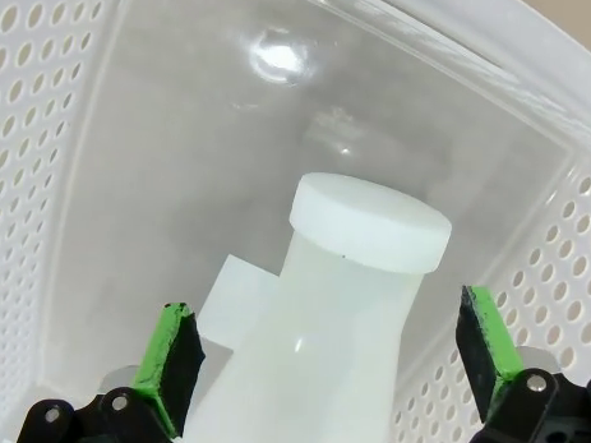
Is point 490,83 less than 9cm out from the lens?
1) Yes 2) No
2
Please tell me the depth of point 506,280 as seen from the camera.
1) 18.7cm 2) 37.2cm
1
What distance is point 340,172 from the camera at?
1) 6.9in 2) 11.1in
1
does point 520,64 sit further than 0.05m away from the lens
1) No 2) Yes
2
